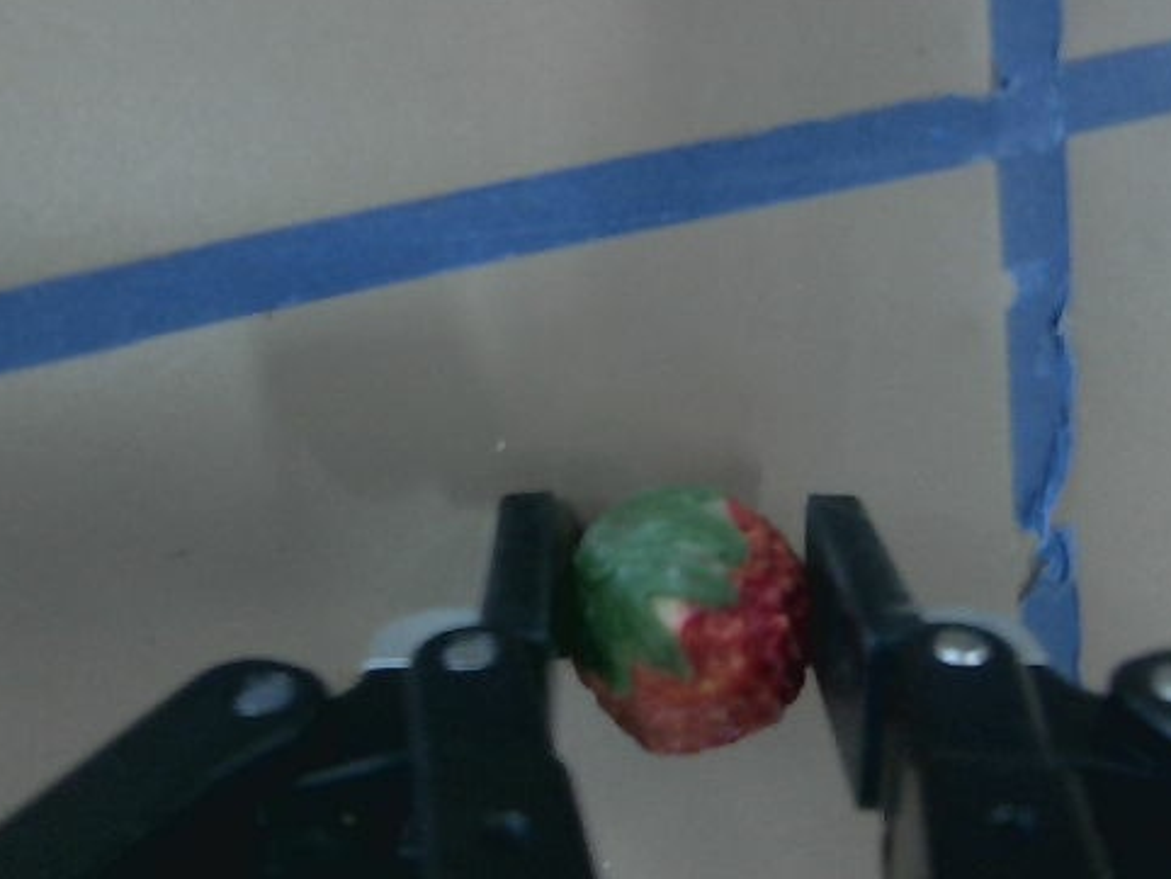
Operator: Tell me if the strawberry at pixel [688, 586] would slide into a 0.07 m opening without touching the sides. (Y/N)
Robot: Y
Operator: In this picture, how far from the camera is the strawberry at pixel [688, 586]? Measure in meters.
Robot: 0.128 m
